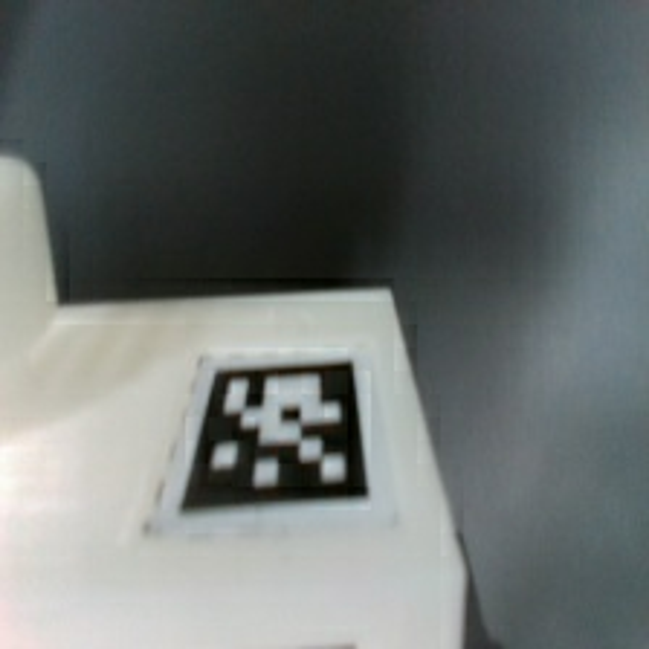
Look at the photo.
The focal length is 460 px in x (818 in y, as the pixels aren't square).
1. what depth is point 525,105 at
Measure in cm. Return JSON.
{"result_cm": 9.8}
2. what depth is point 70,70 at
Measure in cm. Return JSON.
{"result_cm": 9.6}
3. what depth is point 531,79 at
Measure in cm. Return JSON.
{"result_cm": 9.7}
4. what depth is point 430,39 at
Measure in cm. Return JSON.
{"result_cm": 9.5}
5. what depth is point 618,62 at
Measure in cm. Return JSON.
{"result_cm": 9.6}
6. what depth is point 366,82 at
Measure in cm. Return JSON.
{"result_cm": 9.6}
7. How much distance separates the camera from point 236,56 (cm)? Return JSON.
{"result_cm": 9.5}
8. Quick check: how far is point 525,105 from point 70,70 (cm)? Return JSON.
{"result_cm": 9.6}
